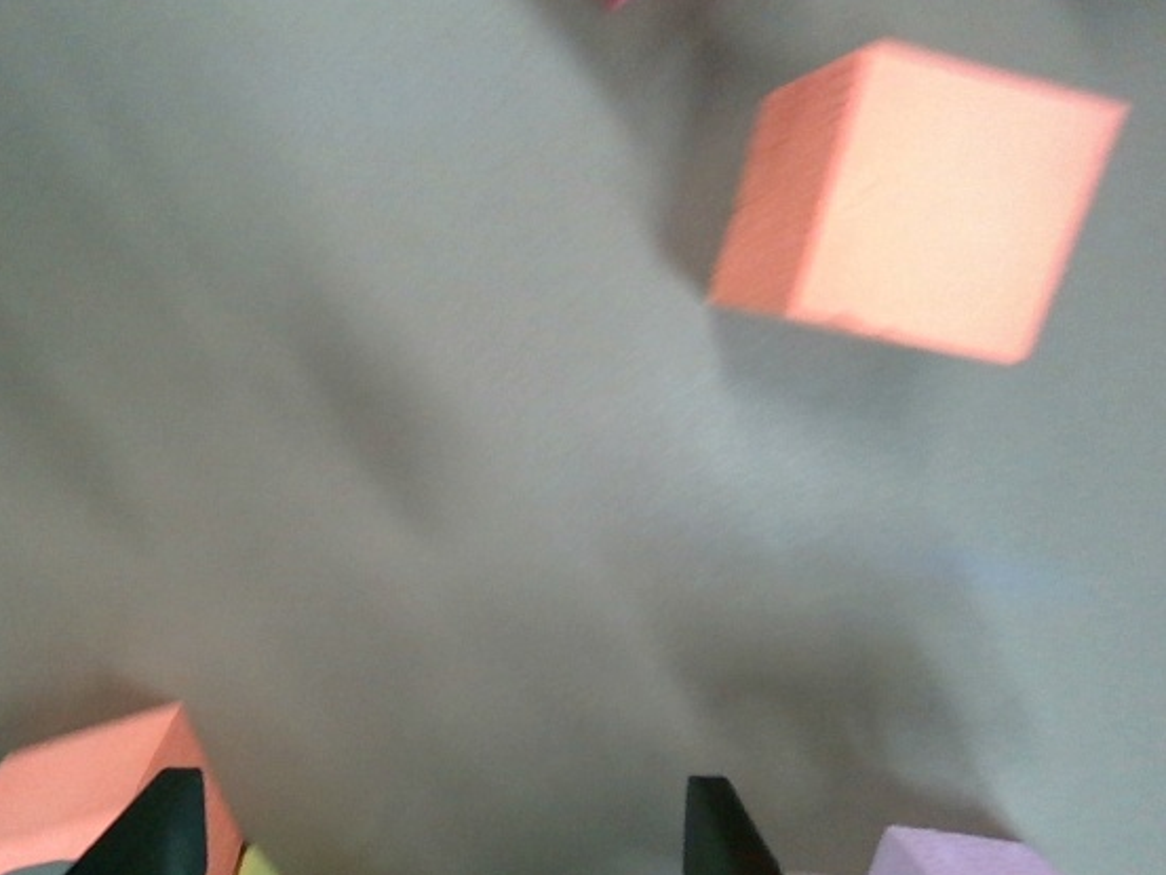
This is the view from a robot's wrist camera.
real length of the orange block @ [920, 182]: 8.6 centimeters.
